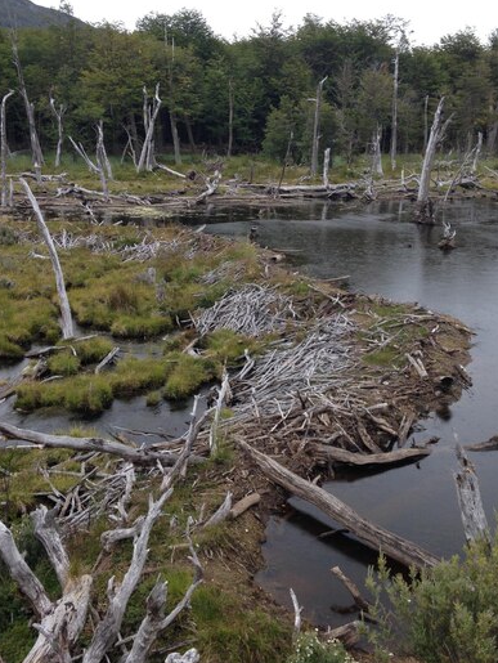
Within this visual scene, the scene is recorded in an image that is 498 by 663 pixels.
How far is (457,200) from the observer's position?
177 feet

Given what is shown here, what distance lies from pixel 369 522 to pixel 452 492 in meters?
2.64

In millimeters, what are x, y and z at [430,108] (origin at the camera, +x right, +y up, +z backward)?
(22675, 27861, -78249)

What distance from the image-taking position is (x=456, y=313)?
21874mm

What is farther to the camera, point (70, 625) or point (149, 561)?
point (149, 561)

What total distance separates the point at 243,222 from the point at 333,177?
24.1 meters

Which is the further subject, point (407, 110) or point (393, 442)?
point (407, 110)

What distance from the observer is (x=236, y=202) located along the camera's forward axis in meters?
50.3

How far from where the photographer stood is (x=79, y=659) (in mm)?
6577

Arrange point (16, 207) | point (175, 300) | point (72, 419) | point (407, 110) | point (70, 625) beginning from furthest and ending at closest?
point (407, 110)
point (16, 207)
point (175, 300)
point (72, 419)
point (70, 625)

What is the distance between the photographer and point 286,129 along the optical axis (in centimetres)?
6409

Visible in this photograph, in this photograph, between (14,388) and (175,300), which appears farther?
(175,300)

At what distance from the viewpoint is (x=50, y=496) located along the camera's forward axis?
1045cm

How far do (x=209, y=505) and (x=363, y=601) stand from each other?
9.76 ft

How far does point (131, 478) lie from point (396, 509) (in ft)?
15.3

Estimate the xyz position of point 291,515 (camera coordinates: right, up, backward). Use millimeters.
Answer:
(723, -3147, -10812)

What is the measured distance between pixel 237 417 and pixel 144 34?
250ft

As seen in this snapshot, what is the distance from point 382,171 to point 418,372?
182 feet

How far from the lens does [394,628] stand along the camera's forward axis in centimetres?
803

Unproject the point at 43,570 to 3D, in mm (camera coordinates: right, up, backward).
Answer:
(-2762, -3207, -8372)

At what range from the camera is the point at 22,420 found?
14.1 metres

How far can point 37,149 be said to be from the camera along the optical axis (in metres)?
44.2

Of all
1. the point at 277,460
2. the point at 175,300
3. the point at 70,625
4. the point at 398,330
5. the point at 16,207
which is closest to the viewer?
the point at 70,625
